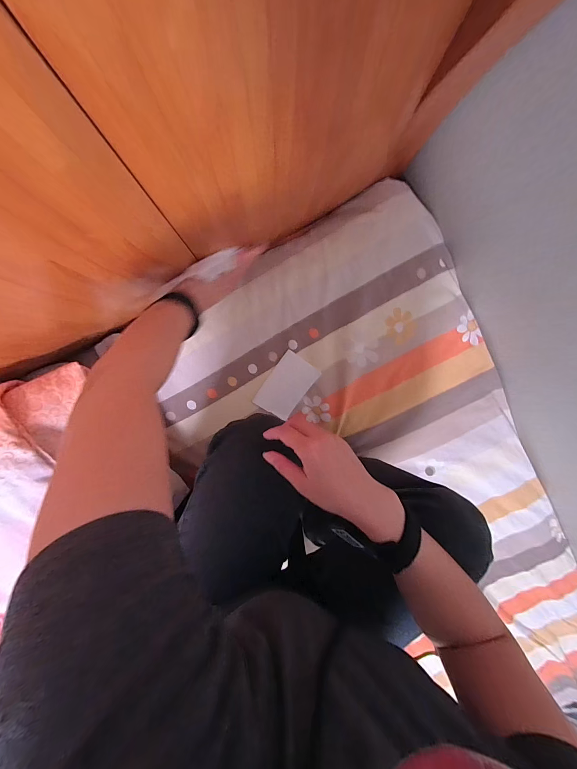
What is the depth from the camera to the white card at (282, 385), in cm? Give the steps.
Edge pixels: (304, 360), (266, 412)
Real size across the line of sight: about 13.9 cm
Size in the image = sqrt((304 - 266)^2 + (412 - 360)^2) = 64 px
Focal length: about 310 px
Distance from the camera = focal length * real size / size in the image = 310 * 13.9 / 64 = 67.3 cm
